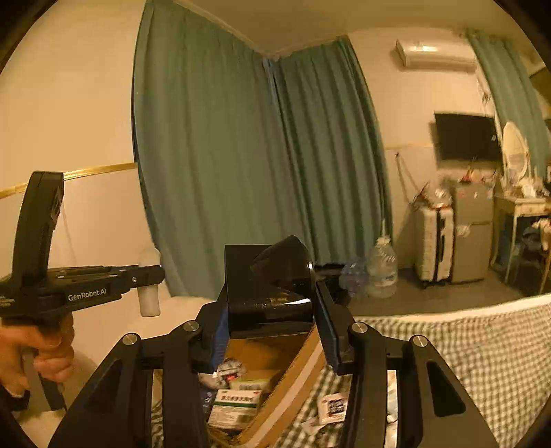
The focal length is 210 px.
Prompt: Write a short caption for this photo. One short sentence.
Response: A black gripper reaches over a checked bed in a room with tall drapes.

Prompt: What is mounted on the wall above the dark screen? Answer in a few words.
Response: An air conditioner

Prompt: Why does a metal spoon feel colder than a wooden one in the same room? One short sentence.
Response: Metal conducts heat away from your hand faster than wood does.

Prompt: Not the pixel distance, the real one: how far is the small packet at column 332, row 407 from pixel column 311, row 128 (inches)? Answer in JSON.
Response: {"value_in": 81.8}

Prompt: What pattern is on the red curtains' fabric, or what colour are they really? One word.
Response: Green

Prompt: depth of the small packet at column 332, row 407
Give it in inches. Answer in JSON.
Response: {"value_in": 10.0}

